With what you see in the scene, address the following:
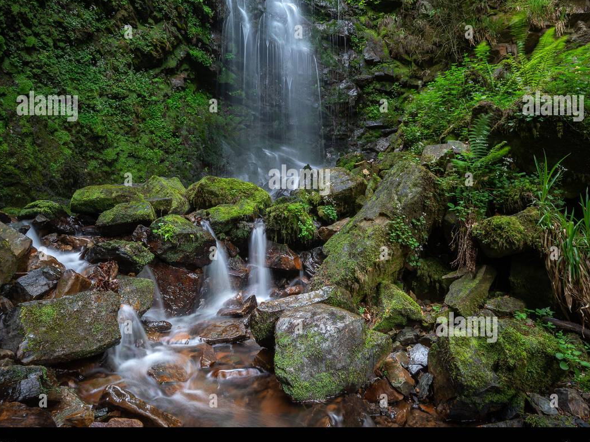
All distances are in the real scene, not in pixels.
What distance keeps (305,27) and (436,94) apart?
9869mm

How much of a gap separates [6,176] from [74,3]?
17.7 feet

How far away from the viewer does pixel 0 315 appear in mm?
3518

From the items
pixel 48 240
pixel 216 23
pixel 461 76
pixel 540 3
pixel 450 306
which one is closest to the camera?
pixel 450 306

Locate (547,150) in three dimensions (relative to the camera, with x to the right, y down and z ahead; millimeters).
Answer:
(3551, -1005, 4213)

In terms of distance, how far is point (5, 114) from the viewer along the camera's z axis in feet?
22.6

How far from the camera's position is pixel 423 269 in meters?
4.73

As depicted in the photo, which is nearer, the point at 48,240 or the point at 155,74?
the point at 48,240

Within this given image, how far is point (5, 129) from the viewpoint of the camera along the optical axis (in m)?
6.85

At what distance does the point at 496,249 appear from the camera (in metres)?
3.90

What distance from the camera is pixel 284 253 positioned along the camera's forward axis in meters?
6.00

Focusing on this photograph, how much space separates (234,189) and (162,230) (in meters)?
2.32

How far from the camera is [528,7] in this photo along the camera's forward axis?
9464mm

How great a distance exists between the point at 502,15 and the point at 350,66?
5.83 metres

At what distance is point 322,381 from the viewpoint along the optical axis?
304 cm

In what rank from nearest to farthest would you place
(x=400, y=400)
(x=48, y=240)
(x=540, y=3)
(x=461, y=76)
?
(x=400, y=400) < (x=48, y=240) < (x=461, y=76) < (x=540, y=3)

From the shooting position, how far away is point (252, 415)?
315cm

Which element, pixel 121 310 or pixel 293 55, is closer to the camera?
pixel 121 310

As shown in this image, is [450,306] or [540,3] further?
[540,3]

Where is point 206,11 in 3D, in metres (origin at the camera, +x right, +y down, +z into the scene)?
(-3.43, -8.13, 11.51)

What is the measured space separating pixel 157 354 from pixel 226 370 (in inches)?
39.9

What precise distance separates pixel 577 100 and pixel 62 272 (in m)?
7.64

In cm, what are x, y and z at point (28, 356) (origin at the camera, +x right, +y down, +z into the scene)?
(-270, 136, 320)
